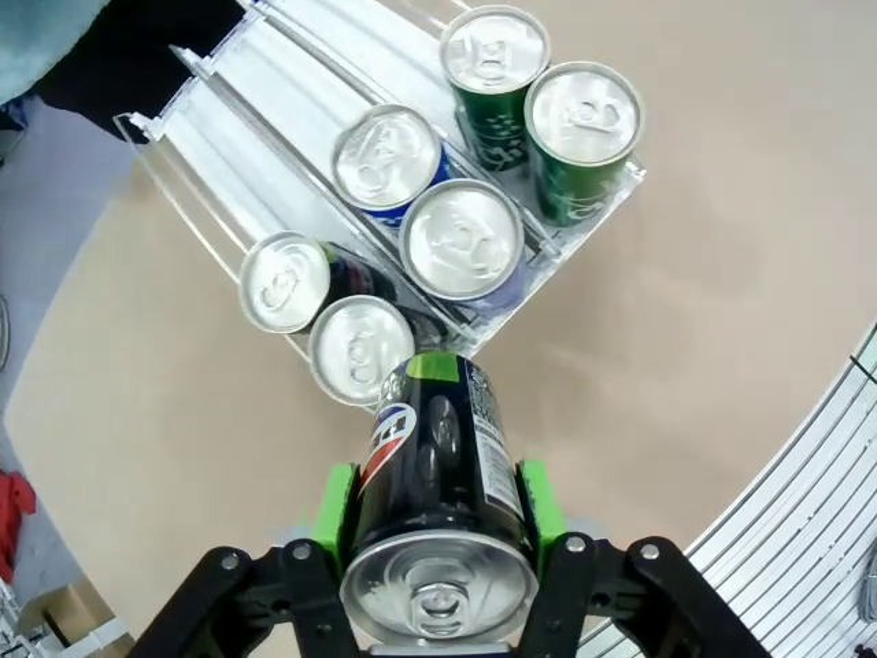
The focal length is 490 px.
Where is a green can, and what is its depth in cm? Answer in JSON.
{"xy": [583, 110], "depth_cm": 19.4}
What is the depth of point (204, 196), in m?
0.388
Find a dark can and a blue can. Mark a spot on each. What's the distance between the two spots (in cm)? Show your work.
Dark can: pixel (440, 569), depth ≈ 10.5 cm
Blue can: pixel (391, 156), depth ≈ 21.1 cm
Gap in the image plane ≈ 13.5 cm
Depth gap = 21.1 - 10.5 = 10.6 cm
Straight-line distance = √(gap in the image plane² + depth gap²) = √(13.5² + 10.6²) = 17.2 cm
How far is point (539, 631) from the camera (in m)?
0.078
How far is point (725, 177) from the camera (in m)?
0.311
